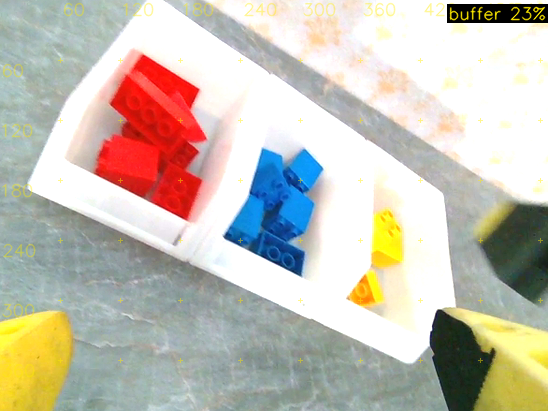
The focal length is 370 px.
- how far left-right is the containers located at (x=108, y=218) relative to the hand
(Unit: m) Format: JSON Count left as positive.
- {"left_m": 0.097}
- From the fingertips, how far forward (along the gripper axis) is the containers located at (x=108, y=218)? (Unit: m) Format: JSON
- {"estimate_m": 0.150}
